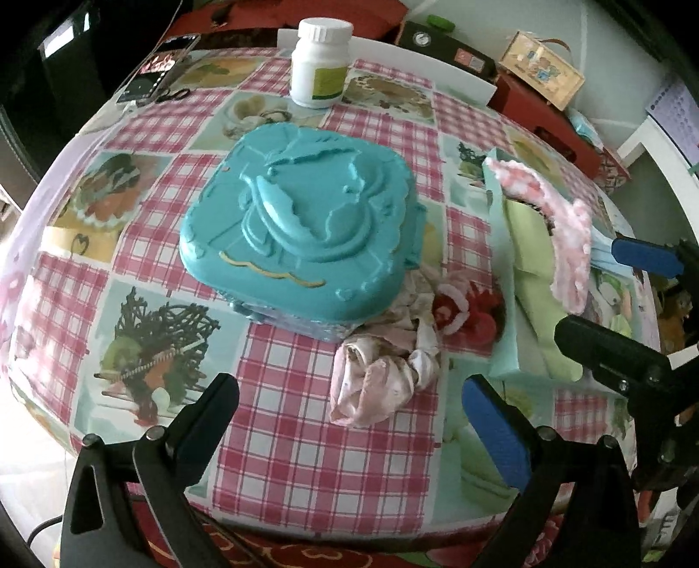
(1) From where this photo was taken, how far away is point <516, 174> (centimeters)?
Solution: 18.4 centimeters
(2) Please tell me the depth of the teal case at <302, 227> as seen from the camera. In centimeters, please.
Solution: 7.6 centimeters
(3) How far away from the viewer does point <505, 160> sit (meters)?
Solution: 0.223 meters
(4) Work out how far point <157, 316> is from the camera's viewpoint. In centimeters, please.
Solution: 13.8 centimeters
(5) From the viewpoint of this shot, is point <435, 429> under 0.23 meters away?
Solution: yes
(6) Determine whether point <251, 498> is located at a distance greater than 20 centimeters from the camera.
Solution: no
